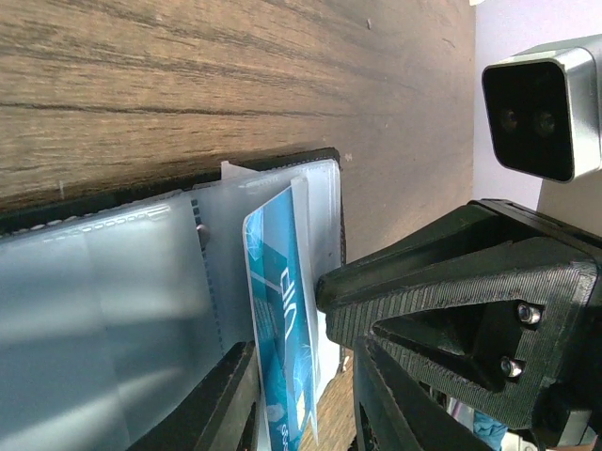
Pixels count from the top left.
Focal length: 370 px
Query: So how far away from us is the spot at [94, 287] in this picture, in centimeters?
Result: 6.8 centimeters
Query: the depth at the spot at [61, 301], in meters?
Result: 0.063 meters
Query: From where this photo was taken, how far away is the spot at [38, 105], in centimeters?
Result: 6.7 centimeters
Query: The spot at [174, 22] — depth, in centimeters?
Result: 9.1 centimeters
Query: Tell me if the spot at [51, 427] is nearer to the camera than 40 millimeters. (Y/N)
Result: N
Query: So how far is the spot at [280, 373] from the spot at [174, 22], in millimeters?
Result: 96 millimeters
